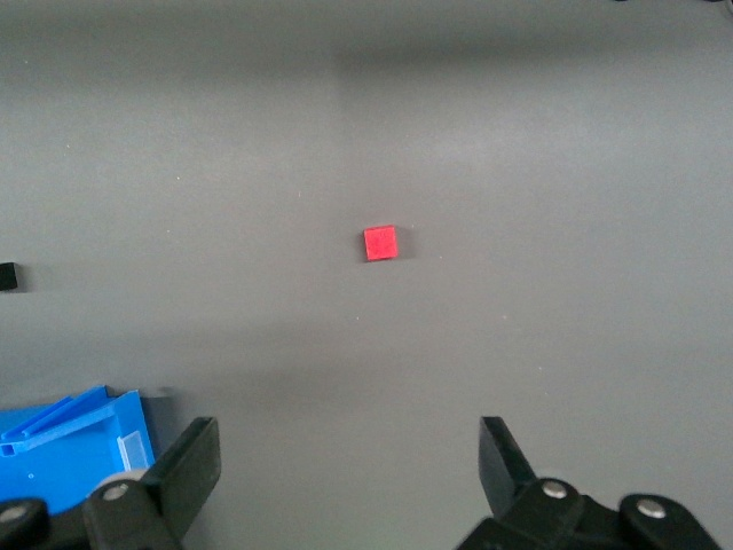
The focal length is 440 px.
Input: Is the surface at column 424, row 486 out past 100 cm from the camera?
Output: no
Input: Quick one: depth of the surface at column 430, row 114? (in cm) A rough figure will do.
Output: 54 cm
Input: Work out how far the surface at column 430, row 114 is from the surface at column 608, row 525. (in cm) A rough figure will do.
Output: 51 cm
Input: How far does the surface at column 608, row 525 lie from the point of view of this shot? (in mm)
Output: 99 mm
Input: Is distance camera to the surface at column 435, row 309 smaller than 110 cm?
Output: yes
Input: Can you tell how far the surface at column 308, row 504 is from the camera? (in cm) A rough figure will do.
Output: 64 cm
